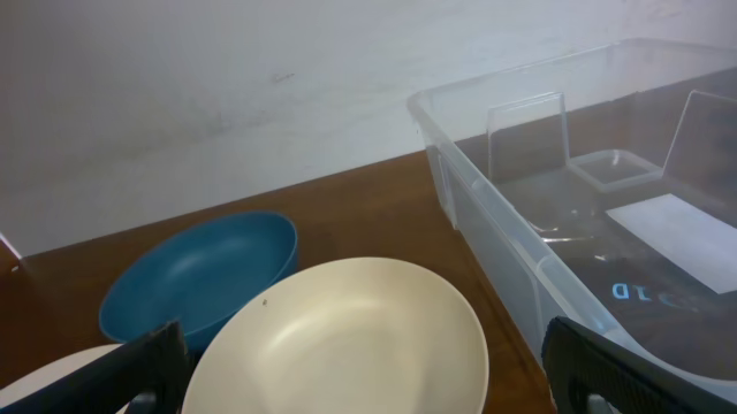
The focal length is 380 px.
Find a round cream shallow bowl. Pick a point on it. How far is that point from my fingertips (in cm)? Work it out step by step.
Where the fingertips would meet: at (366, 340), depth: about 9.5 cm
Round cream shallow bowl: at (357, 340), depth: about 31.3 cm
Ahead = object depth - fingertip depth = 31.3 - 9.5 = 21.8 cm
Right of the fingertips: about -1.0 cm
Down from the fingertips: about 7.8 cm
Total distance = sqrt(ahead^2 + right^2 + down^2) = sqrt(21.8^2 + (-1.0)^2 + 7.8^2) = 23.2 cm
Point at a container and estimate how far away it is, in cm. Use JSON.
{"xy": [582, 142], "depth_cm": 46.7}
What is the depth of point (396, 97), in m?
0.579
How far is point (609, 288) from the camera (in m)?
0.299
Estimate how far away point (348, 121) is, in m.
0.586
